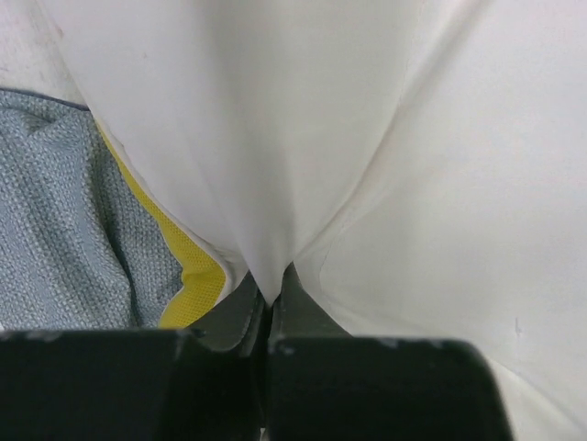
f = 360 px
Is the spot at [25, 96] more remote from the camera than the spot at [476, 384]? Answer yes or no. yes
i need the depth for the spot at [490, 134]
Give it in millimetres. approximately 175 millimetres
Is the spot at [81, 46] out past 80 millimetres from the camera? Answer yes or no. yes
